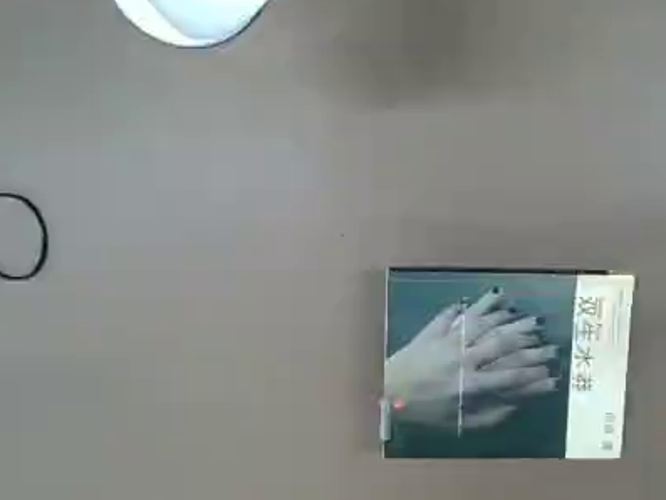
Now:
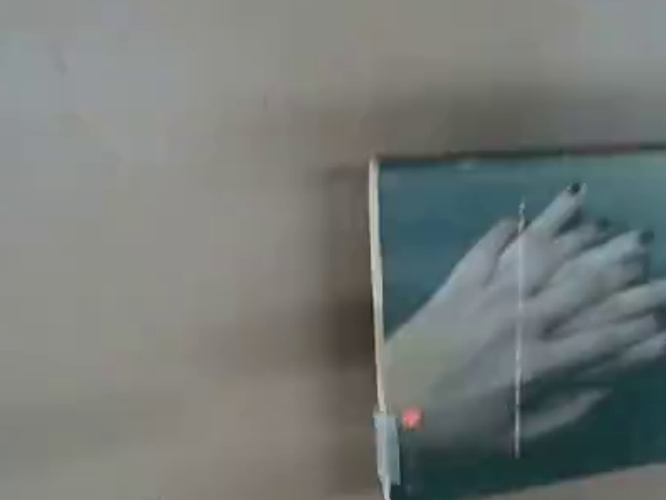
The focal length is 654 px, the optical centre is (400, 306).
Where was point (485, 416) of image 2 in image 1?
[441, 410]
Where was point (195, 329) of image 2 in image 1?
[295, 345]
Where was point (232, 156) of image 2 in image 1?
[323, 260]
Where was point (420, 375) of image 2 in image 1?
[404, 380]
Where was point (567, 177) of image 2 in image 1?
[492, 283]
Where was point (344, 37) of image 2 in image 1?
[383, 206]
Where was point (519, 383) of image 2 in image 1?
[461, 394]
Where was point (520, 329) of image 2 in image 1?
[462, 364]
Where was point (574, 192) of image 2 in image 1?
[495, 291]
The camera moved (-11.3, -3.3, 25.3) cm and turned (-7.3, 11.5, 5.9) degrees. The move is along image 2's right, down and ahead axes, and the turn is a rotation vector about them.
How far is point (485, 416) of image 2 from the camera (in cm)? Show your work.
In image 1: (441, 410)
Lens distortion: small
Corrected for the turn = (441, 410) rotated by (7.3, -11.5, -5.9) degrees = (316, 328)
Disparity in x = 316 − 485 = -169 px
Pixels from centre = 316 − 400 = -84 px
Depth = (focal length × move right − pixels from centre × move ahead) ÷ disparity = (654 × (-11.3) − (-84) × 25.3) ÷ (-169) = (-7390.2 − (-2125.2)) ÷ (-169) = -5265 ÷ (-169) = 31.2 cm
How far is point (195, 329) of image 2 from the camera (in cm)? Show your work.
In image 1: (295, 345)
Lens distortion: small
Corrected for the turn = (295, 345) rotated by (7.3, -11.5, -5.9) degrees = (155, 279)
Disparity in y = 279 − 329 = -50 px
Pixels from centre = 279 − 306 = -27 px
Depth = (focal length × move down − pixels from centre × move ahead) ÷ disparity = (654 × (-3.3) − (-27) × 25.3) ÷ (-50) = (-2158.2 − (-683.1)) ÷ (-50) = -1475.1 ÷ (-50) = 29.5 cm
